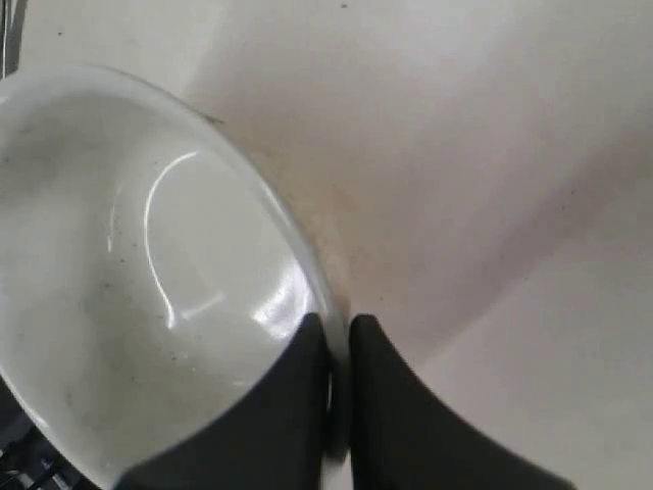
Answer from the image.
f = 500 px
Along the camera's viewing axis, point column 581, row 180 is 14.7 cm out.
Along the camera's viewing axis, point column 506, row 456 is 6.3 cm out.
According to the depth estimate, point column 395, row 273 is 18.0 cm from the camera.
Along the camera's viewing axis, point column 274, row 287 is 16.6 cm out.
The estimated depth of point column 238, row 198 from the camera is 16.1 cm.
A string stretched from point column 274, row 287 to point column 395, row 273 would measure 4.4 cm.
